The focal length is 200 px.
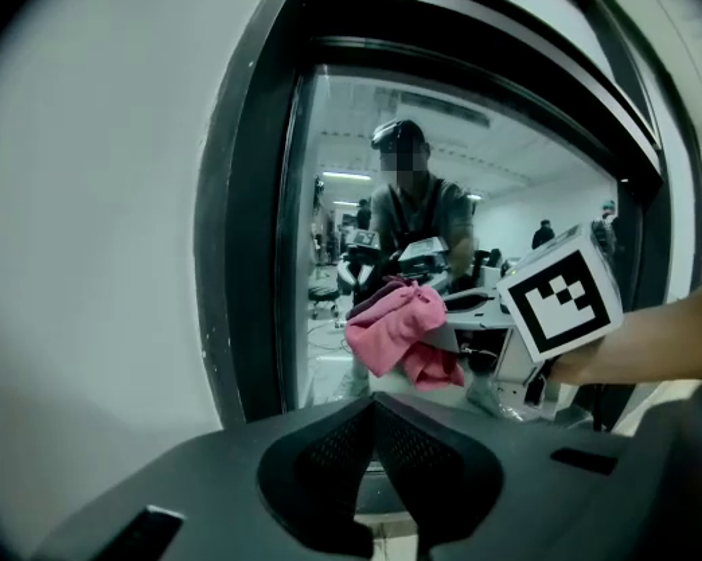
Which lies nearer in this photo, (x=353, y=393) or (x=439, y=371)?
(x=439, y=371)

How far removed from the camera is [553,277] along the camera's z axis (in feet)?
0.292

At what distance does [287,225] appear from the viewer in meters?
0.285

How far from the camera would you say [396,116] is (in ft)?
8.491

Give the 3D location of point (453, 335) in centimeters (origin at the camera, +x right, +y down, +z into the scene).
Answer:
(9.1, 4.9, 16.2)

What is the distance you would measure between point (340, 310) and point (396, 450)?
1.729 meters

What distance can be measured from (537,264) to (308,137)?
0.415 metres

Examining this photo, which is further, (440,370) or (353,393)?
(353,393)

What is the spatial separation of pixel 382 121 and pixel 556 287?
3.696 metres

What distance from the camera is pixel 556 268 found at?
8.8cm

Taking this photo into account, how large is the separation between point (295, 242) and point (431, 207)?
620mm

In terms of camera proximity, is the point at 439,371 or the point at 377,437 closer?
the point at 377,437

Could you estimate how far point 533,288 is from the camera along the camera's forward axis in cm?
9.8

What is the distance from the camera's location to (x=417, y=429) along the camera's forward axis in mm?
64

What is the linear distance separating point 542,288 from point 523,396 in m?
0.111

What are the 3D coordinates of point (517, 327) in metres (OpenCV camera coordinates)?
(0.117, 0.032, 0.114)

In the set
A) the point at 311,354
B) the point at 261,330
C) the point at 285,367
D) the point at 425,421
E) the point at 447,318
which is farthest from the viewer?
the point at 311,354

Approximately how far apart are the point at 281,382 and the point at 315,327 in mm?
1169

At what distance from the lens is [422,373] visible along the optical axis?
0.213 meters

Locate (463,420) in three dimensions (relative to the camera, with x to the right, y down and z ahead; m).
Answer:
(0.043, 0.055, 0.062)

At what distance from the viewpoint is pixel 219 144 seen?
0.136 m

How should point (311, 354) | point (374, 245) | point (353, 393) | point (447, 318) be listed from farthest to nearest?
point (311, 354) → point (353, 393) → point (374, 245) → point (447, 318)

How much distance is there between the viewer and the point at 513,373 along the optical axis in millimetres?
122
